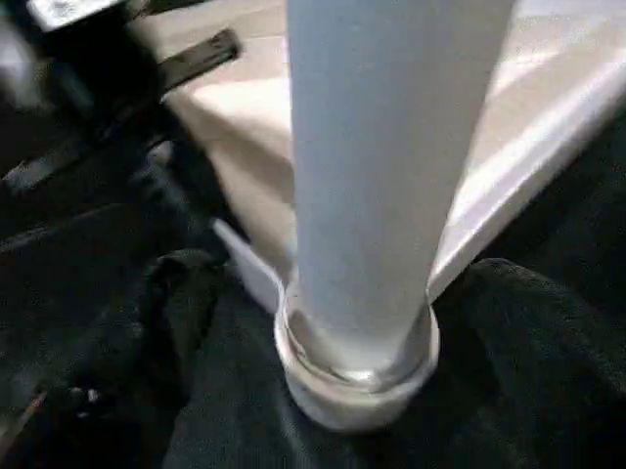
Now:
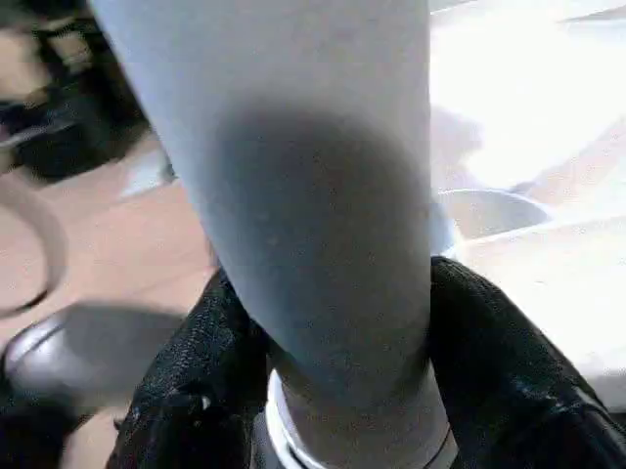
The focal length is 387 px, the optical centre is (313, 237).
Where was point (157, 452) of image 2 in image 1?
on the gripper
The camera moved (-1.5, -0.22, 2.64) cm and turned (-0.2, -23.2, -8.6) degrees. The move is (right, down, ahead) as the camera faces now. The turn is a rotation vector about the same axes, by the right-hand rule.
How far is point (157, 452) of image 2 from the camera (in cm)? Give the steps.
Same point in image 1: it moves with the camera, so can't triangulate
Estimated depth ≈ 6.0 cm
